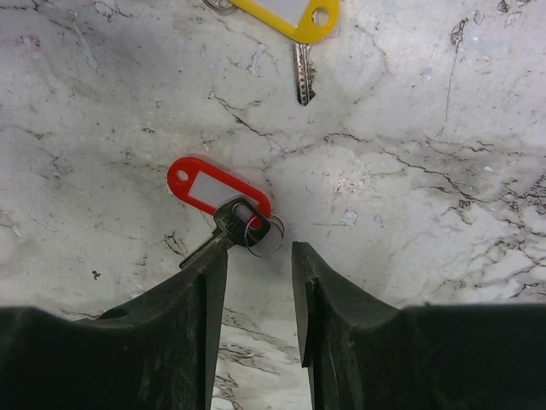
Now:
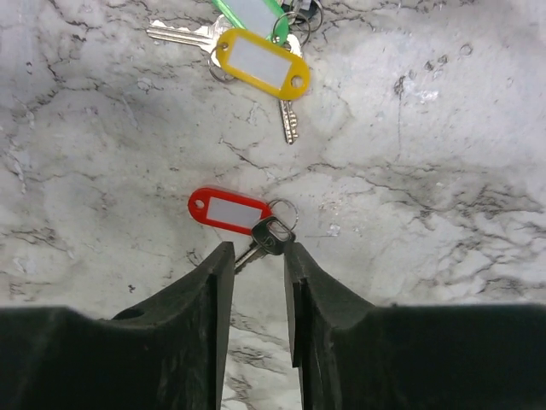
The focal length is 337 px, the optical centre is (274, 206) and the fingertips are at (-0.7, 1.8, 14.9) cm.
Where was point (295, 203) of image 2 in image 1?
[304, 183]
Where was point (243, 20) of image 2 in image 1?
out of view
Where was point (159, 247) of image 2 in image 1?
[130, 228]
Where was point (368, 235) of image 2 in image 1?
[390, 226]
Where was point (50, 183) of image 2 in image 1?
out of view
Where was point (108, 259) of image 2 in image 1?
[65, 239]
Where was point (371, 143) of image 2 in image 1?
[410, 110]
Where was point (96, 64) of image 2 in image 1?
out of view
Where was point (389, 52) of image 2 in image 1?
out of view
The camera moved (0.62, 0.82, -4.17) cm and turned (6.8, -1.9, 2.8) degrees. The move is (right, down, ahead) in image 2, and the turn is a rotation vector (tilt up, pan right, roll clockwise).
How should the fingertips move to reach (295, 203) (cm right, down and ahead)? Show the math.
Match in image 1: (304, 183)
Lens distortion: small
With the camera's turn undone = (304, 183) rotated by (-6.8, 1.9, -2.8) degrees = (315, 221)
Parallax in x = 315 - 295 = 20 px
Pixels from centre = 315 - 274 = 41 px
Depth = (focal length * move right - pixels from centre * move ahead) / parallax = (337 * 0.62 - 41 * (-4.17)) / 20 = (208.94 - (-170.97)) / 20 = 379.91 / 20 = 19.0 cm
Right of the camera = (x - centre x) * depth / focal length = (295 - 274) * 19.0 / 337 = 1.2 cm
Down from the camera = (y - centre y) * depth / focal length = (203 - 206) * 19.0 / 337 = -0.2 cm
Offset = (right, down, depth) - fingertips = (1.2, -0.2, 19.0) - (-0.7, 1.8, 14.9) = (1.9, -2.0, 4.1) cm
Would closing now pinch that exact spot? no
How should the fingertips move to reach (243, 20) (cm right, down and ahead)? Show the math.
Match in image 1: out of view, so can't triangulate
Depth: about 16.0 cm
Right of the camera = (x - centre x) * depth / focal length = (243 - 274) * 16.0 / 337 = -1.5 cm
Down from the camera = (y - centre y) * depth / focal length = (20 - 206) * 16.0 / 337 = -8.8 cm
Offset = (right, down, depth) - fingertips = (-1.5, -8.8, 16.0) - (-0.7, 1.8, 14.9) = (-0.8, -10.6, 1.1) cm
Would closing now pinch that exact spot? no
